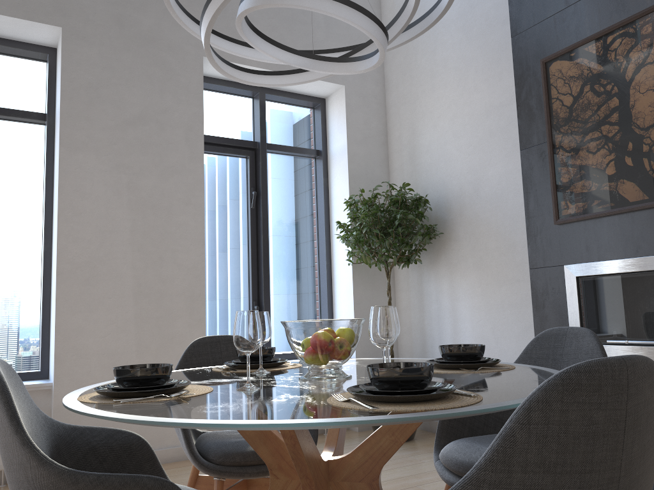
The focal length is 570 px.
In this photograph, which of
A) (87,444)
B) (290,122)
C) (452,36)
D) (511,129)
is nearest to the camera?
(87,444)

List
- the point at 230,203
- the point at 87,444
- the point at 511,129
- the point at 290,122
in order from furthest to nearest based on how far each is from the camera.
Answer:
the point at 290,122
the point at 230,203
the point at 511,129
the point at 87,444

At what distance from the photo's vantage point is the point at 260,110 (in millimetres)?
4987

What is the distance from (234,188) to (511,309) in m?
2.49

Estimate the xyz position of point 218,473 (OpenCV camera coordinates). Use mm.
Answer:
(-407, 859, 2131)

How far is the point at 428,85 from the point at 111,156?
260 cm

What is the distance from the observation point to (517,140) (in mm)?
3928

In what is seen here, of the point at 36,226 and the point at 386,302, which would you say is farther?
the point at 386,302

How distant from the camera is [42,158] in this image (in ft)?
13.6

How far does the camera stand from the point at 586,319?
309 centimetres

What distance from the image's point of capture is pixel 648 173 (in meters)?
2.79

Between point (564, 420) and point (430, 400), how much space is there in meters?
0.45

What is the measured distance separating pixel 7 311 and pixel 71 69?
5.68 ft

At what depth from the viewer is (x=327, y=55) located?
243 cm

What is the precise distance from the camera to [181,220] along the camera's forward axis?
13.6ft

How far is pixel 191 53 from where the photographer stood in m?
4.35

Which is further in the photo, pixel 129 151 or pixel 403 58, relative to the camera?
pixel 403 58

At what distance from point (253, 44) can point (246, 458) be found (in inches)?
61.0

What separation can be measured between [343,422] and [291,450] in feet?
1.67

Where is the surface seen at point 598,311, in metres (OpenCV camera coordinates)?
(1.45, 0.35, 3.02)

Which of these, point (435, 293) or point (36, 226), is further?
point (435, 293)

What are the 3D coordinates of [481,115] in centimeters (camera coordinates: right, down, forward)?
(115, -97, 423)

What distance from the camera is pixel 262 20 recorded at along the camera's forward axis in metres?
4.71
